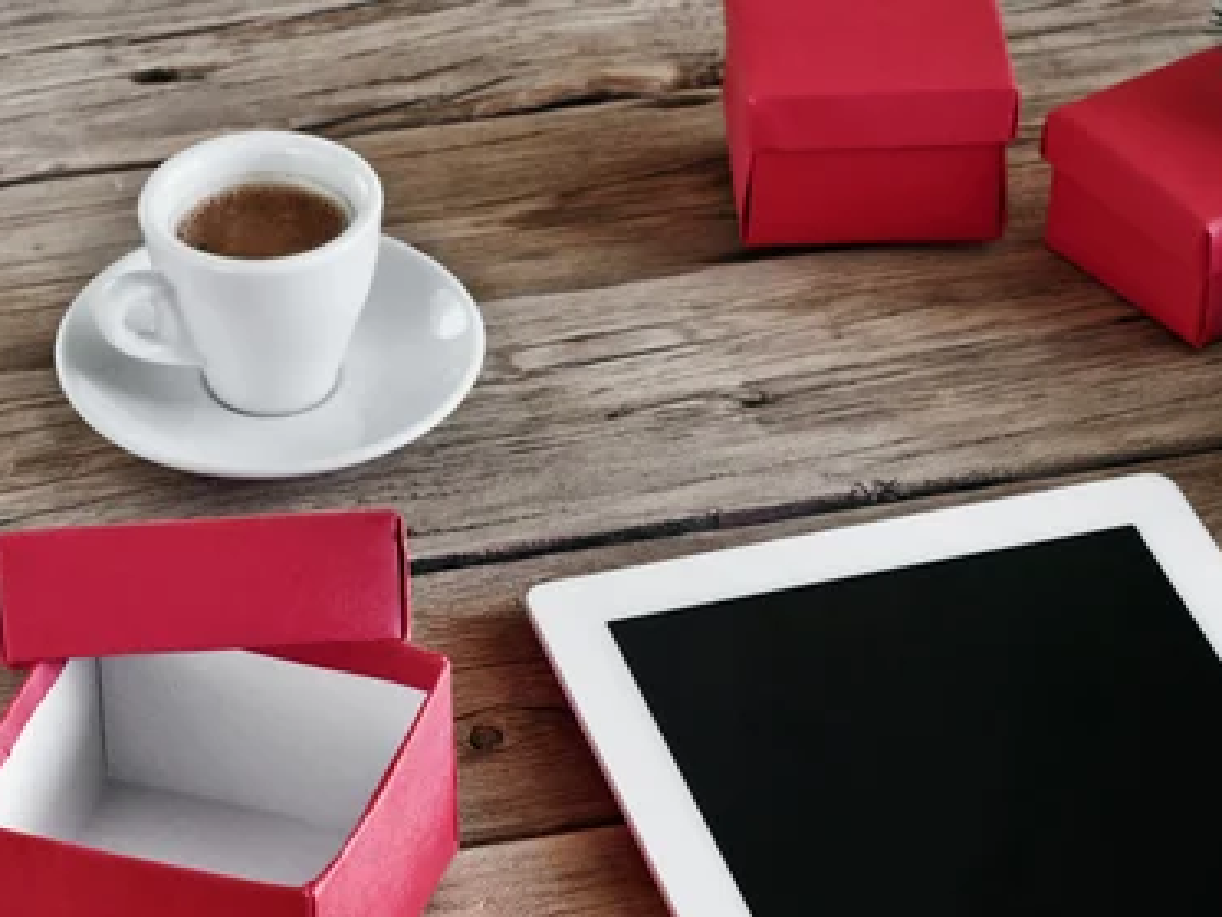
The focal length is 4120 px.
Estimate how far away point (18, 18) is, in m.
1.379
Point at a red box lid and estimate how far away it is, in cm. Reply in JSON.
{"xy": [198, 586], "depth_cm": 104.4}
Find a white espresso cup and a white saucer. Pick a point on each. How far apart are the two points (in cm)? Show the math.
White espresso cup: at (248, 297), depth: about 118.6 cm
White saucer: at (320, 438), depth: about 122.2 cm
Gap in the image plane: about 4.2 cm
Depth gap = 122.2 - 118.6 = 3.6 cm
Straight-line distance = sqrt(gap in the image plane^2 + depth gap^2) = sqrt(4.2^2 + 3.6^2) = 5.5 cm
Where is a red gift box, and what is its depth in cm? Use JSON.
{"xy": [205, 790], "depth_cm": 111.2}
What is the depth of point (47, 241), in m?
1.292
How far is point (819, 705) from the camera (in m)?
1.148
